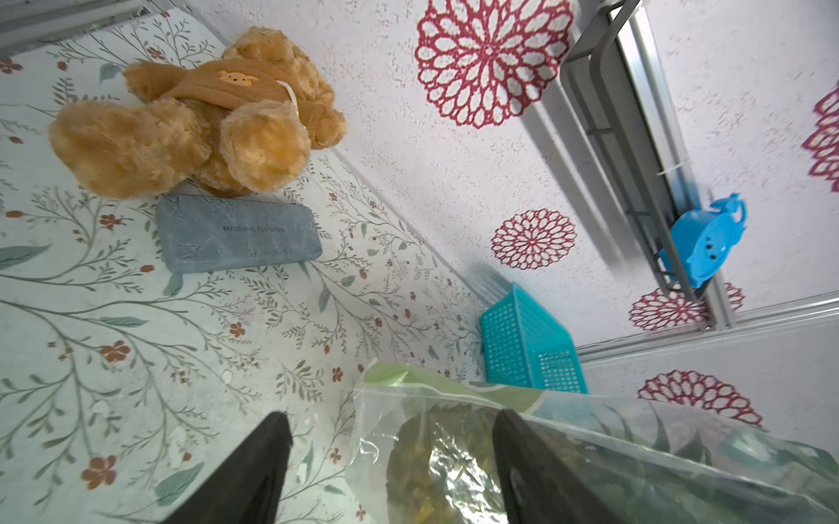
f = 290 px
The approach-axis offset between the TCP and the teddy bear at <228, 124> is 16.9 cm.
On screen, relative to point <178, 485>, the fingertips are higher.
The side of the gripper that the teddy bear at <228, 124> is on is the left.
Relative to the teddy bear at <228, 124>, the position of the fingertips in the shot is lower.
